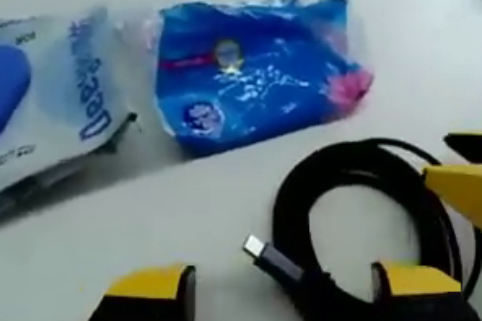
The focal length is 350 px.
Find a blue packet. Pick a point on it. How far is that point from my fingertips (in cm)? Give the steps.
Where the fingertips would meet: at (267, 252), depth ≈ 12.4 cm
Blue packet: at (248, 72), depth ≈ 18.8 cm
Ahead = object depth - fingertip depth = 18.8 - 12.4 = 6.4 cm
Right of the fingertips ≈ -1.2 cm
Down from the fingertips ≈ -7.6 cm
Total distance = sqrt(ahead^2 + right^2 + down^2) = sqrt(6.4^2 + (-1.2)^2 + (-7.6)^2) = 10.0 cm
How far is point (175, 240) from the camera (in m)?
0.130
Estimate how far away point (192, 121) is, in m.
0.158
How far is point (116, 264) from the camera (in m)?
0.116
